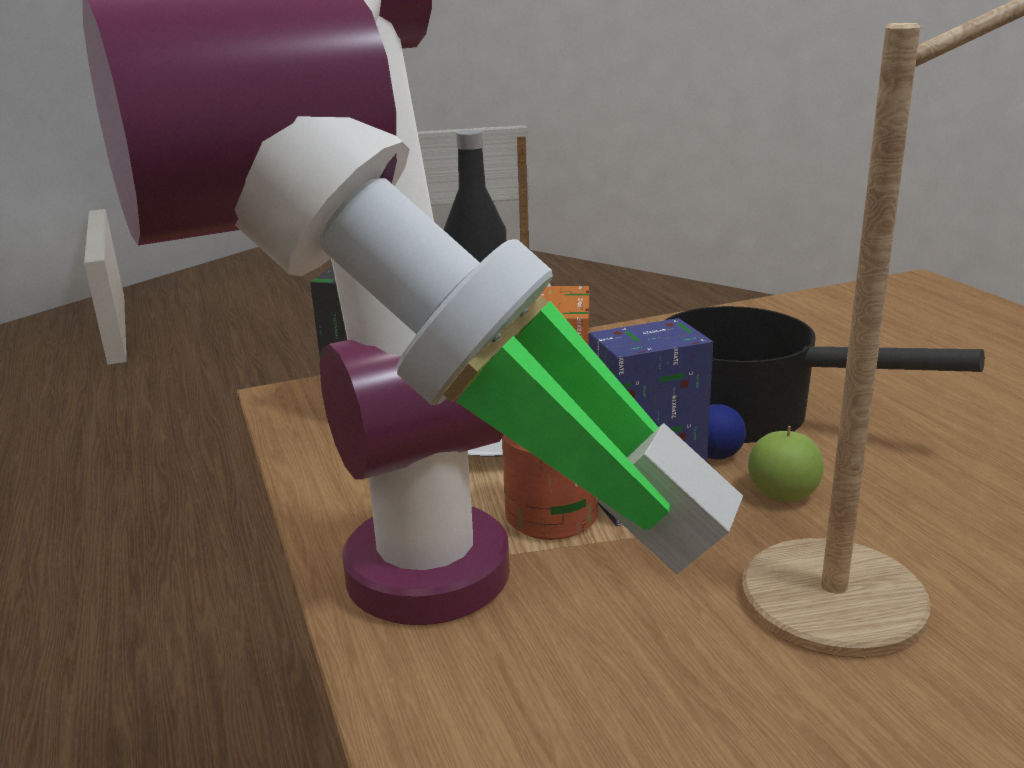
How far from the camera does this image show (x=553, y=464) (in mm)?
433

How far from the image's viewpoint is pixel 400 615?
0.76 meters

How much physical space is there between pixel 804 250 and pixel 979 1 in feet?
3.45

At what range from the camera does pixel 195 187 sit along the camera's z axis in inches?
16.05

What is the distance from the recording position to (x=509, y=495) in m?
0.87

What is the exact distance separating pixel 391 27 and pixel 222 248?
4292 millimetres

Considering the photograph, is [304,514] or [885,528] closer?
[885,528]

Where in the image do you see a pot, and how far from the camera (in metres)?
(787,378), 1.001 metres

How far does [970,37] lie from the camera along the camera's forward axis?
600 mm

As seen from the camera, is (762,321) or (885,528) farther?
(762,321)

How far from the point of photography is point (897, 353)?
95.2 cm

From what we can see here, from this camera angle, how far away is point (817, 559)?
801mm

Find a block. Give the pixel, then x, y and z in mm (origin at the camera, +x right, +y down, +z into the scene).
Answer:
(687, 498), at (78, 51, 425)

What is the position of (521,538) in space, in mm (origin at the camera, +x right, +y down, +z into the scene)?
(9, 141, 871)

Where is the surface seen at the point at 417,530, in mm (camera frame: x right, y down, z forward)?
(-75, 116, 757)

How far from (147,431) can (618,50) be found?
2.44 m

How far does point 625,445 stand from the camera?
0.47 meters

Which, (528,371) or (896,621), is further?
(896,621)

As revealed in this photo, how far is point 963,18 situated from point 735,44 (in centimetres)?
82.3
